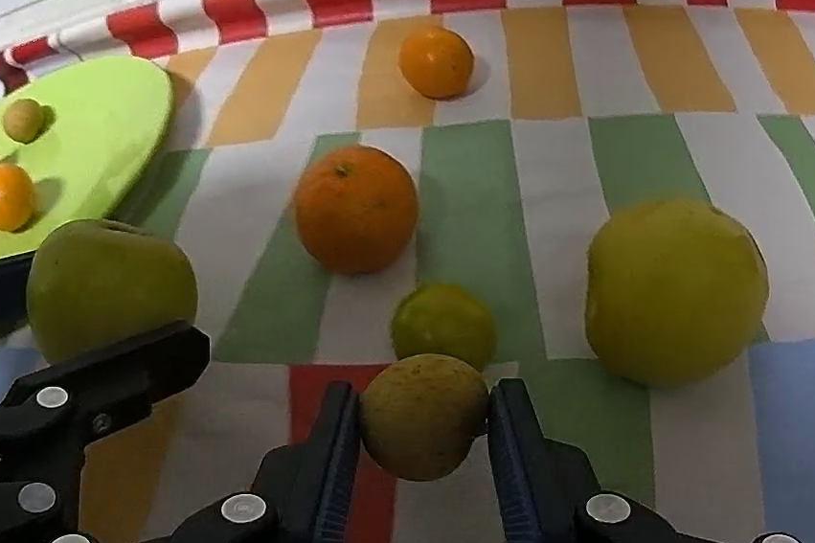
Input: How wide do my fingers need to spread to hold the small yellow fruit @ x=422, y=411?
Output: 2.4 centimeters
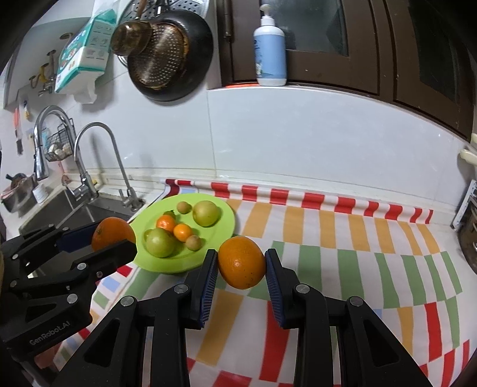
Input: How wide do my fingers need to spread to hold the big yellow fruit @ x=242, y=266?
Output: 2.9 centimeters
